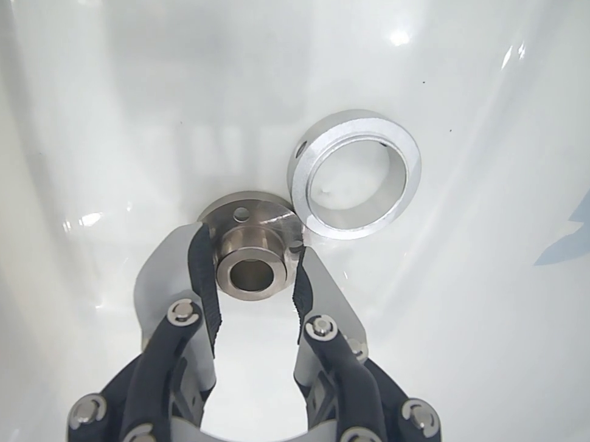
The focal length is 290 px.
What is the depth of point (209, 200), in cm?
12.6
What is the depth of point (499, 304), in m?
0.168
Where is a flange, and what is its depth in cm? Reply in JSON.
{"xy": [255, 231], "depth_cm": 12.1}
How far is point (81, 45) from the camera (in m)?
0.092
